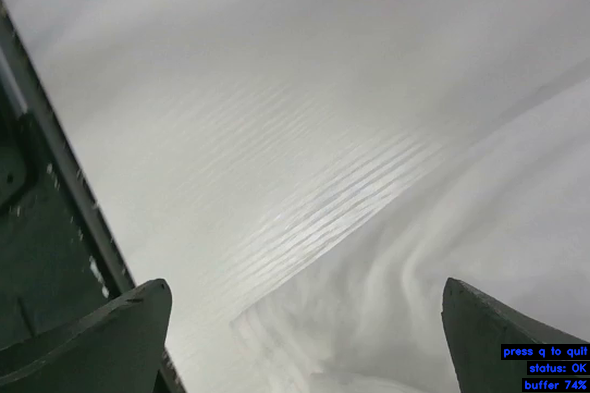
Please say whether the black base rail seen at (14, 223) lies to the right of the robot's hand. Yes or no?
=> no
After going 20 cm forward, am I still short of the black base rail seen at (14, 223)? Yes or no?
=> no
